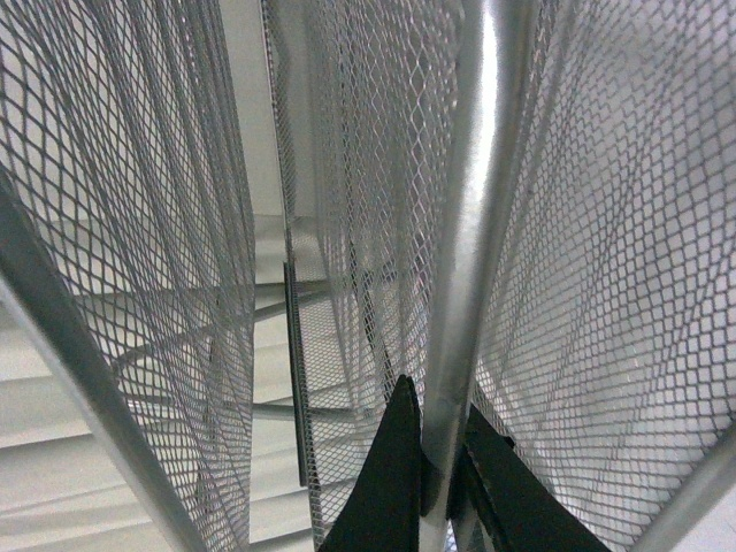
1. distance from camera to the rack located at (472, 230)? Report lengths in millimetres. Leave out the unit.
65
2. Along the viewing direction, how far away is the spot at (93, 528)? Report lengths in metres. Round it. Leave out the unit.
0.59
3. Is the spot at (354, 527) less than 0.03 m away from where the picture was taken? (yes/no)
no
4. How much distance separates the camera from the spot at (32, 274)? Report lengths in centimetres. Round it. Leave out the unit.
7
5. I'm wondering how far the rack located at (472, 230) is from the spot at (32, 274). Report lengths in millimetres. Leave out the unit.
63
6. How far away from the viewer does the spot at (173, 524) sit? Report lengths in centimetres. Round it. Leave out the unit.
10
